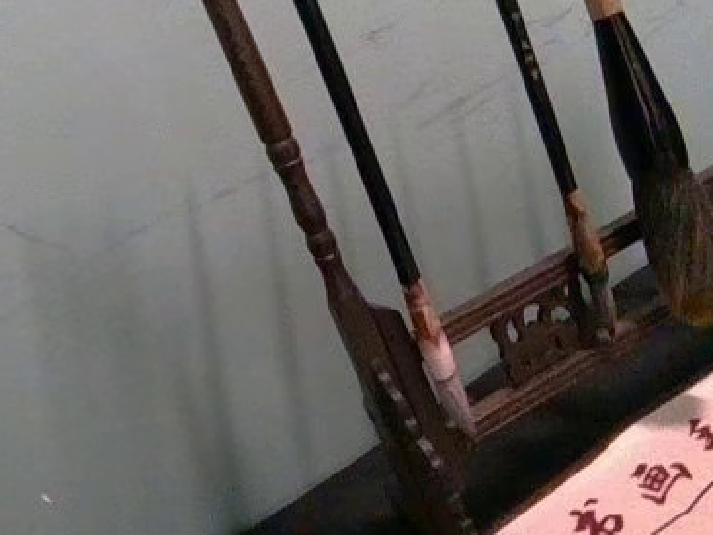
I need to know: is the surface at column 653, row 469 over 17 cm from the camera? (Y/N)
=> Y
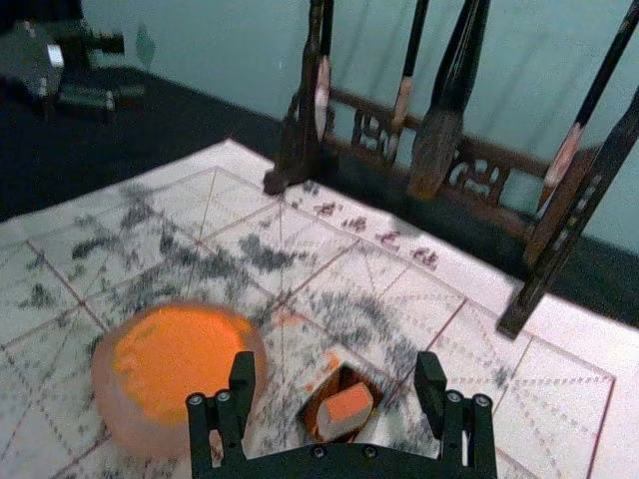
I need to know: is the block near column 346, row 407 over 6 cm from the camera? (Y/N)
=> Y
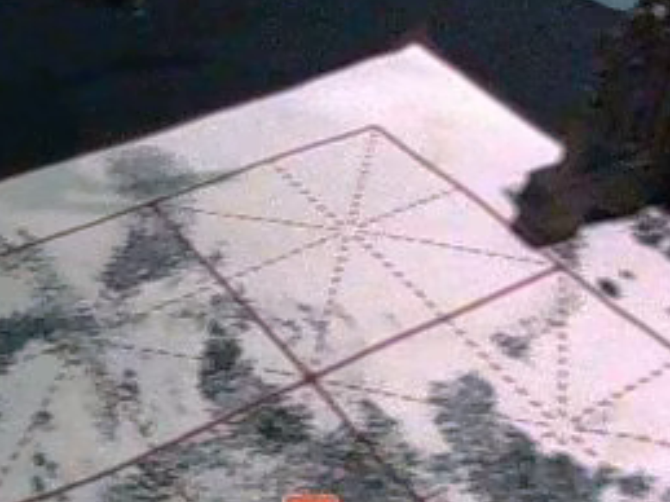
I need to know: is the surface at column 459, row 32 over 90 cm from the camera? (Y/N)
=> N
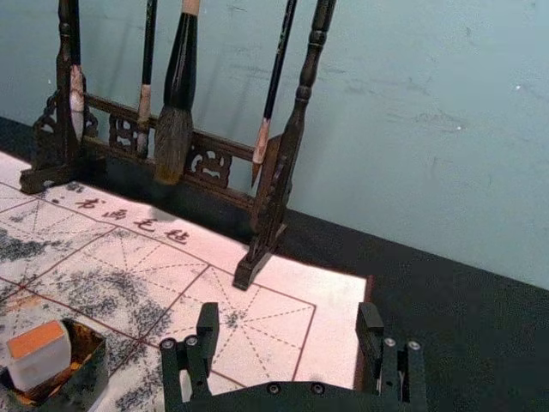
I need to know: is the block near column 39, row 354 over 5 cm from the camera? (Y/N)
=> Y
